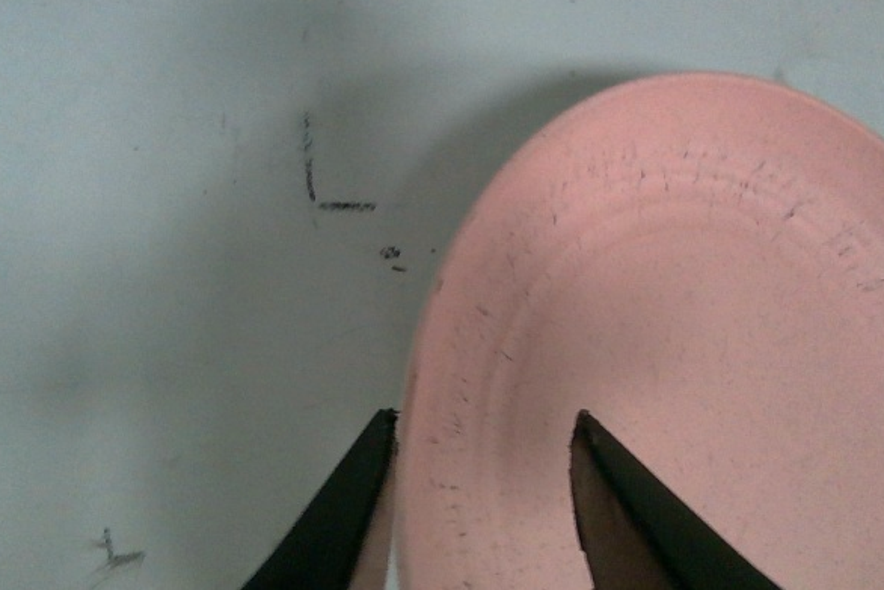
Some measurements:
(1) Depth of the pink plate @ (678, 267) from the viewer, in m? Roughly is fine.
Solution: Close to 0.19 metres.
(2) Which way should the end effector shift to line up with the pink plate @ (678, 267), left or right?
Solution: Right for the pink plate @ (678, 267).
